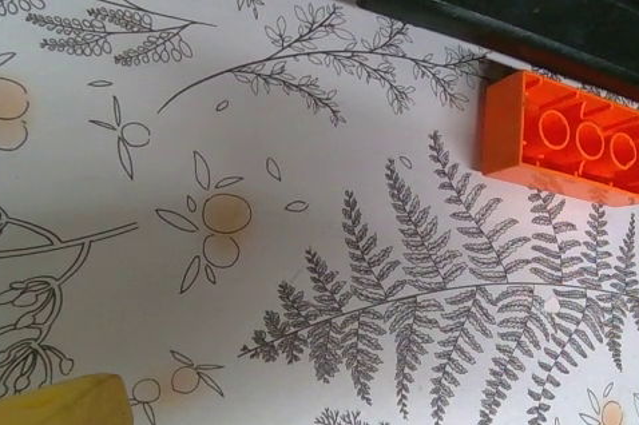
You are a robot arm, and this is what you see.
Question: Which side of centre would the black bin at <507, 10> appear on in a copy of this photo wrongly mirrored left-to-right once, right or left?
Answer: Left

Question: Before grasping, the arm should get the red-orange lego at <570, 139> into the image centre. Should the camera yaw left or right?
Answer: Right

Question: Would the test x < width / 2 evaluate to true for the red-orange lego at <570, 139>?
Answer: No

